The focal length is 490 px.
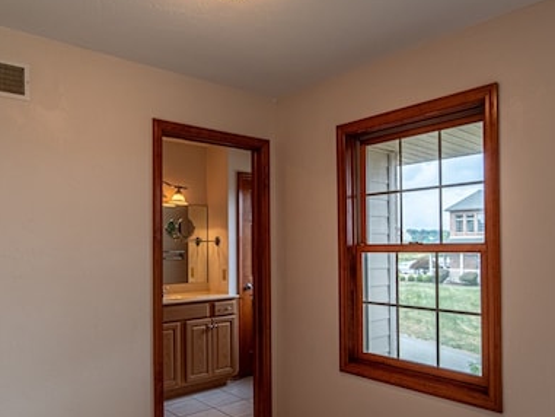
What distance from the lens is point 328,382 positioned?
312cm

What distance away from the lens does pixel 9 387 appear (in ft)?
7.72

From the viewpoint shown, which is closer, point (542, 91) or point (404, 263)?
point (542, 91)

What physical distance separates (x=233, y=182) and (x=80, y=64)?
8.37 ft

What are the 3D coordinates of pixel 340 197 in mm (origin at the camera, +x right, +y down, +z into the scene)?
(394, -63, 3092)

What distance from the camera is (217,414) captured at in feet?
12.8

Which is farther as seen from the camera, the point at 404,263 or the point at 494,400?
the point at 404,263

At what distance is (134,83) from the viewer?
2.93 meters

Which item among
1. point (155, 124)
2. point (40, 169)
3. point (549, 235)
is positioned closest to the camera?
point (549, 235)

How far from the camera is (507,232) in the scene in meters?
2.30

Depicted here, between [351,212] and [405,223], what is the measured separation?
36 cm

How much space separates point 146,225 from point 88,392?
38.8 inches

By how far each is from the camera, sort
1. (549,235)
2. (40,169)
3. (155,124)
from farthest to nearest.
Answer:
(155,124)
(40,169)
(549,235)

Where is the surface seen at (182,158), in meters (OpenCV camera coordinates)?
(-1.00, -0.52, 5.19)

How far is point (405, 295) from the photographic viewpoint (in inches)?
113

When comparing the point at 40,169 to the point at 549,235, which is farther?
the point at 40,169

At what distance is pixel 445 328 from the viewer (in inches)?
103

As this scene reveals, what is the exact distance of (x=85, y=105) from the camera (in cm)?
272

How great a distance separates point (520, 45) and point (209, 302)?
3.31 meters

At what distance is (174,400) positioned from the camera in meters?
4.34

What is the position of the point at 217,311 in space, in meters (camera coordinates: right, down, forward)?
(-0.58, 1.00, 4.66)

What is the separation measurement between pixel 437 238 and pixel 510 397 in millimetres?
879

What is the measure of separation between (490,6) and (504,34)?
158 millimetres
